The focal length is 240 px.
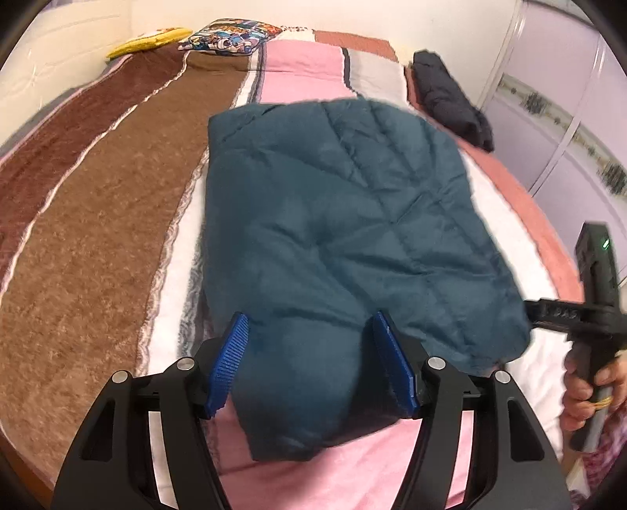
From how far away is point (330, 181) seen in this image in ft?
0.480

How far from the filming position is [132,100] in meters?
0.399

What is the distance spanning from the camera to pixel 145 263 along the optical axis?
0.662ft

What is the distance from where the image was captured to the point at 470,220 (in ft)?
0.491

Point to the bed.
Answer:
[98,235]

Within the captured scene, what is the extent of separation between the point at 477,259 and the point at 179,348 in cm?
23.6

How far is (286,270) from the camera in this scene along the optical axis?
0.398ft

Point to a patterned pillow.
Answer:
(231, 33)

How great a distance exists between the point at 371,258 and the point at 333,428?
89 mm

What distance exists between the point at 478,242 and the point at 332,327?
12.1 centimetres

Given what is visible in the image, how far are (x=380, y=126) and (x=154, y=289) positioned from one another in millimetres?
241

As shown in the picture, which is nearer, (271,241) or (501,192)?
(271,241)

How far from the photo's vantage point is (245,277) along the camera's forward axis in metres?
0.124

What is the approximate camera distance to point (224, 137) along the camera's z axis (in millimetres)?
203

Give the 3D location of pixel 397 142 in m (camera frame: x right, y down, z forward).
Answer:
(0.064, -0.087, 0.161)

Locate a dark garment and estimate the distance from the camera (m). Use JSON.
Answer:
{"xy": [450, 98], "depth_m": 0.772}

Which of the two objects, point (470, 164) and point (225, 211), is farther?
point (470, 164)

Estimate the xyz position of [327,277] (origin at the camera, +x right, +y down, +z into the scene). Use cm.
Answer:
(0.7, 1.0, 12.2)

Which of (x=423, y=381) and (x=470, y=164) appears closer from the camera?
(x=423, y=381)

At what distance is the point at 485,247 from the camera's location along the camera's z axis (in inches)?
5.68
